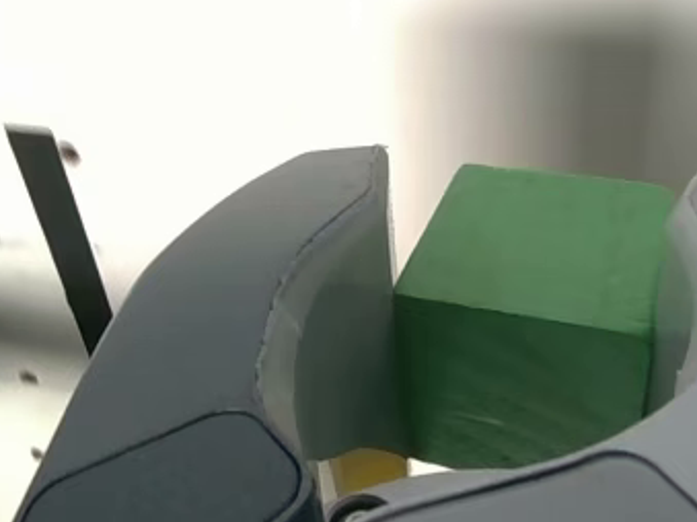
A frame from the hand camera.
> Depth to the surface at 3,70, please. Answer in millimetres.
286 millimetres
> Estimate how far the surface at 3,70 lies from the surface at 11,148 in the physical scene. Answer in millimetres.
34 millimetres
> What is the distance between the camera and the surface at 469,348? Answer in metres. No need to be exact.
0.11 metres
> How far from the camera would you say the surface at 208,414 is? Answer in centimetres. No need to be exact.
8 centimetres
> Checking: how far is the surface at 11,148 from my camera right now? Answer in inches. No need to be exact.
12 inches
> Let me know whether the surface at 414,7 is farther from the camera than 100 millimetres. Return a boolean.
True
